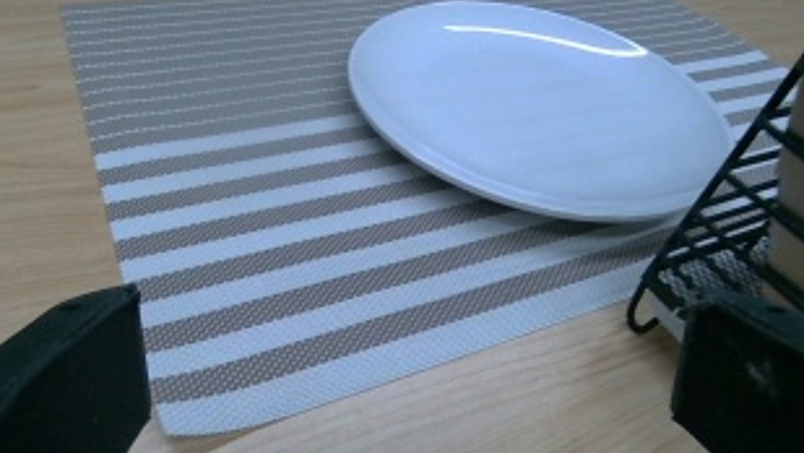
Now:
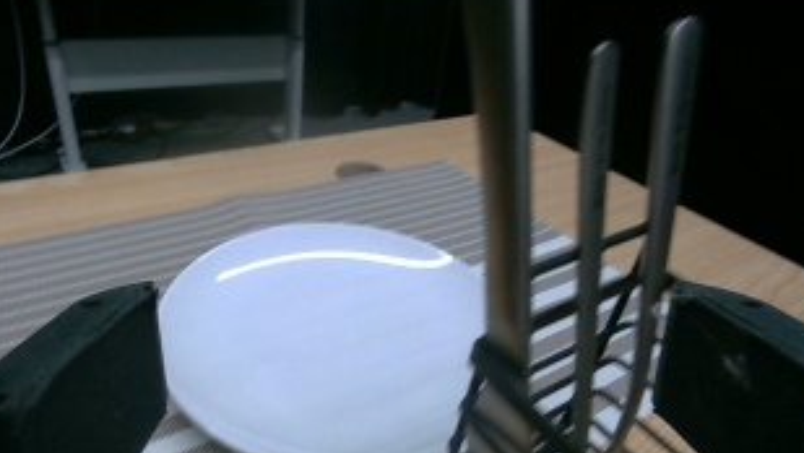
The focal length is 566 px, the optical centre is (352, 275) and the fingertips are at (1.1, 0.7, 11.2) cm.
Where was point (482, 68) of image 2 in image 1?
out of view
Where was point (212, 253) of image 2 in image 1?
[392, 17]
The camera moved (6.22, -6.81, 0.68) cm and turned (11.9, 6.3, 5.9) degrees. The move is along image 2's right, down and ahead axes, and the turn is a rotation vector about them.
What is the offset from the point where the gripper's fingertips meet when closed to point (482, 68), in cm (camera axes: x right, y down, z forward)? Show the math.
Same point in image 1: out of view, so can't triangulate
Depth ≈ 11.6 cm
Right of the camera = (x − centre x) × depth ÷ focal length = (482 − 352) × 11.6 ÷ 566 = 2.7 cm
Down from the camera = (y − centre y) × depth ÷ focal length = (68 − 275) × 11.6 ÷ 566 = -4.2 cm
Offset = (right, down, depth) − fingertips = (2.7, -4.2, 11.6) − (1.1, 0.7, 11.2) = (1.6, -4.9, 0.4) cm
Between the fingers? no
